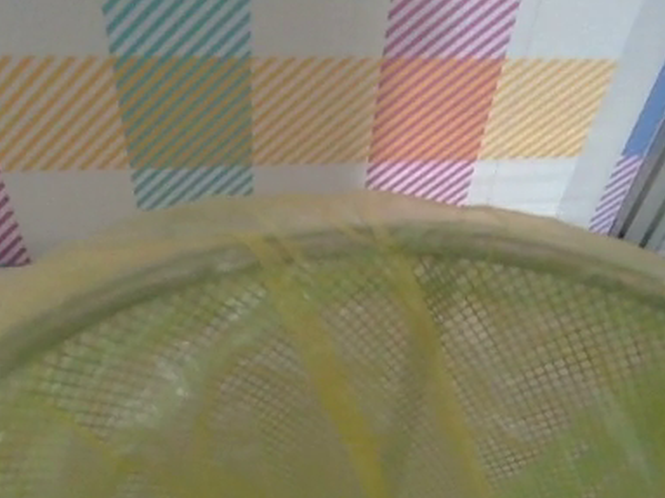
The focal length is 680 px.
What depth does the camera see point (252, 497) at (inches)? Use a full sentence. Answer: Point (252, 497) appears at a camera distance of 9.0 in.
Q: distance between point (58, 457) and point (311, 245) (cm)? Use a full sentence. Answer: Point (311, 245) lies at a distance from point (58, 457) of about 7.8 cm.
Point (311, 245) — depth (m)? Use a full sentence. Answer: Relative to the camera, point (311, 245) sits at a depth of 0.169 m.
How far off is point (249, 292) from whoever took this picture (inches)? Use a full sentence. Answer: The distance from the camera to point (249, 292) is 6.7 in.
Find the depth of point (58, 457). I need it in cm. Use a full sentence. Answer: In camera coordinates, point (58, 457) has a depth of 15.9 cm.
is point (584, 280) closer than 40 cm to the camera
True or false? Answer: true
